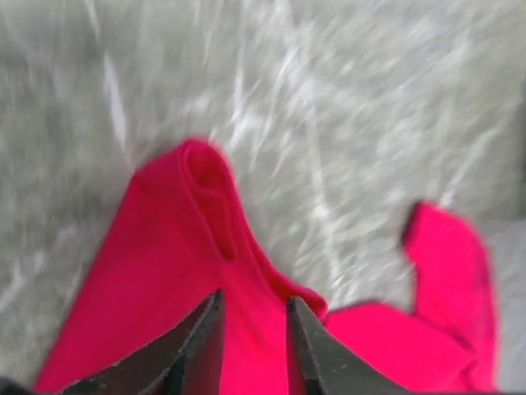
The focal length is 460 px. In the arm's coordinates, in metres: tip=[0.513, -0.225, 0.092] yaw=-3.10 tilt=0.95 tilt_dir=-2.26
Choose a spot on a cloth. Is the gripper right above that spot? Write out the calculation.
Cloth: at (180, 242)
Spot straight below the gripper: (153, 264)
Gap right in the picture ≈ 0.013 m
Gap up in the picture ≈ 0.008 m
Picture right, in the arm's axes = (cos(yaw), sin(yaw)) = (cos(-3.10), sin(-3.10)) = (-0.999, -0.042)
Picture up, in the arm's axes = (-sin(yaw), cos(yaw)) = (0.042, -0.999)
Move = gap right × picture right + gap up × picture up = 0.013 × (-0.999, -0.042) + 0.008 × (0.042, -0.999) = (-0.013, -0.009) m
Target = tip + move = (0.513, -0.225) + (-0.013, -0.009) = (0.500, -0.234) m
Distance to move = √((-0.013)² + (-0.009)²) = 0.016 m
Lined up (within 0.02 m)? 0.016 < 0.02, so yes
